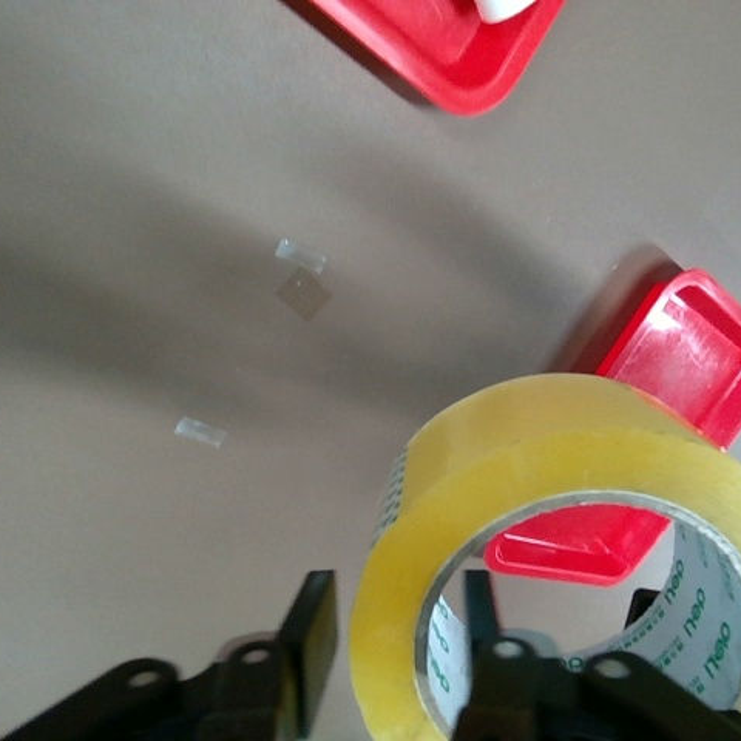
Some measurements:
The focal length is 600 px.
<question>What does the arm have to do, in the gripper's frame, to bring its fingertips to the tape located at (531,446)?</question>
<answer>Right by 32 millimeters; up by 48 millimeters; back by 18 millimeters</answer>
